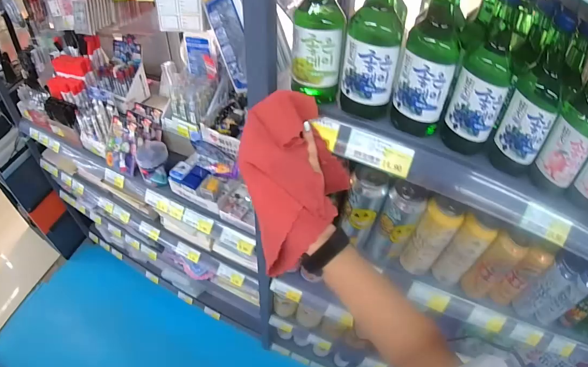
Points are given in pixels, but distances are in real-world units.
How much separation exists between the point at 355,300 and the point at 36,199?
5.349 feet

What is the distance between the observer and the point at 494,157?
367mm

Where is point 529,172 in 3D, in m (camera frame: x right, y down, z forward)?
(0.308, -0.014, 0.350)

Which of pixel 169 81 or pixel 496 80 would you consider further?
pixel 169 81

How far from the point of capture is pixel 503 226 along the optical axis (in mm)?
437

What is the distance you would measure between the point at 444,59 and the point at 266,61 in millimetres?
206

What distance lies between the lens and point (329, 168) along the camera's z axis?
436 millimetres

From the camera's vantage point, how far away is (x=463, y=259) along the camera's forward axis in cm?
50.1

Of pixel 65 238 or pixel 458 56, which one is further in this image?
pixel 65 238

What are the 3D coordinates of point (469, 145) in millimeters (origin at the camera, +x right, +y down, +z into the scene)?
(226, -47, 379)

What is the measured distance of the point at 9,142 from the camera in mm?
1029

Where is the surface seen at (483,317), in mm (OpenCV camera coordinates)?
(377, 255, 532)

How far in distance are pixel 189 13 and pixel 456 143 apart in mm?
465

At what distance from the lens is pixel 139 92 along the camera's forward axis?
861mm

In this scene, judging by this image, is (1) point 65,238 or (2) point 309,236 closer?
(2) point 309,236

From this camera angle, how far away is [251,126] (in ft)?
1.321

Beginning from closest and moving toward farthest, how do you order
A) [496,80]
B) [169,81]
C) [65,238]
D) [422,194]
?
[496,80] → [422,194] → [169,81] → [65,238]

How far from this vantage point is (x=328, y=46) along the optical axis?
1.198ft

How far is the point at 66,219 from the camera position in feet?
4.951

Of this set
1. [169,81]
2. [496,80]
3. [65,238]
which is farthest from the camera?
[65,238]

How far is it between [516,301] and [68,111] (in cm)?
122.0

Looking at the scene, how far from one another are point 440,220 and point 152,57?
3.679ft

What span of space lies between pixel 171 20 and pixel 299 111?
12.52 inches
